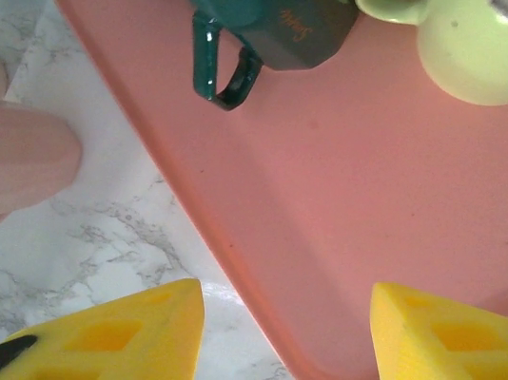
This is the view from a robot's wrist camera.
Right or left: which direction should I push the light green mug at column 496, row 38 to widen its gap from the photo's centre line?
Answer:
right
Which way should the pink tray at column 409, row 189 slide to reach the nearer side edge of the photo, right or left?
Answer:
right
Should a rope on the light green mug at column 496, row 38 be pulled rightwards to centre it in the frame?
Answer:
no
